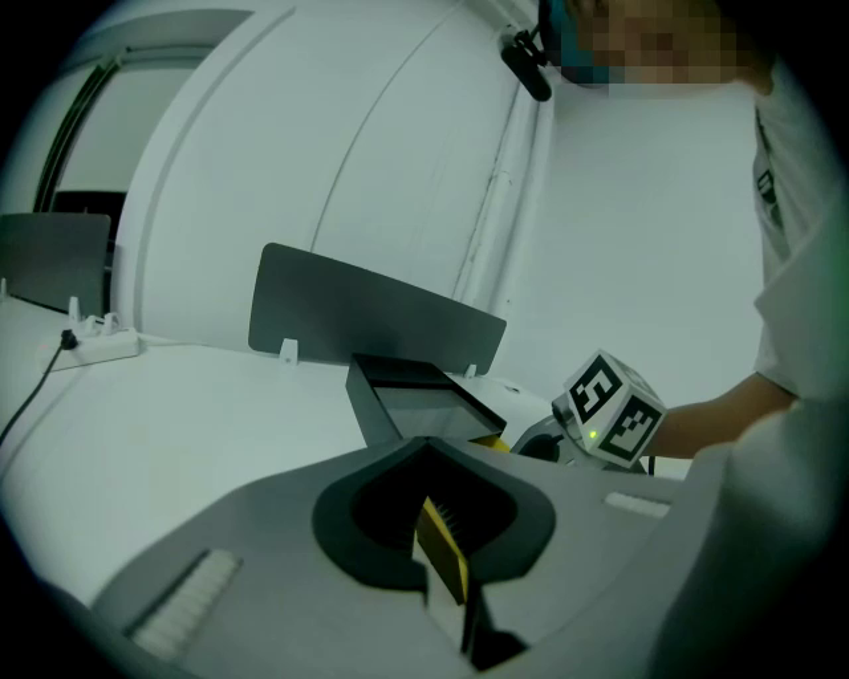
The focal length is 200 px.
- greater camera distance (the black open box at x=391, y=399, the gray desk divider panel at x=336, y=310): the gray desk divider panel
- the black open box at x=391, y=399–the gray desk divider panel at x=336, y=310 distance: 10.3 inches
